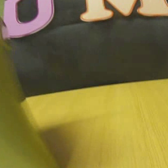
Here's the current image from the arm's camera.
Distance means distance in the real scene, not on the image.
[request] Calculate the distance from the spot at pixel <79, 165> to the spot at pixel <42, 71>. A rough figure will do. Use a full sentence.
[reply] Between the spot at pixel <79, 165> and the spot at pixel <42, 71>, the distance is 614 millimetres.
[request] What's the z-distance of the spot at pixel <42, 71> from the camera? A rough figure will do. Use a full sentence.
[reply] In camera coordinates, the spot at pixel <42, 71> has a depth of 805 millimetres.
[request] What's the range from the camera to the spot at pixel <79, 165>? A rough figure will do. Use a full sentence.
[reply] The distance between the lens and the spot at pixel <79, 165> is 272 millimetres.
